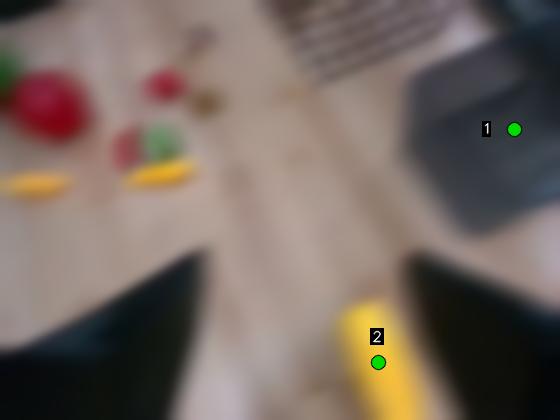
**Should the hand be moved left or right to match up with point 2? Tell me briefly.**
Right, no doubt.

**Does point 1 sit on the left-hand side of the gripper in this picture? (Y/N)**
N

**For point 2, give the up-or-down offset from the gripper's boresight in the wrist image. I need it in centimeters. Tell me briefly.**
Looks like 13.9 centimeters down.

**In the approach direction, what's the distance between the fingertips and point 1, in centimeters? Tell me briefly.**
27.7 centimeters in the pointing direction.

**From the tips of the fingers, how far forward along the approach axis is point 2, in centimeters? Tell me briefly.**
About 11.6 centimeters along the axis.

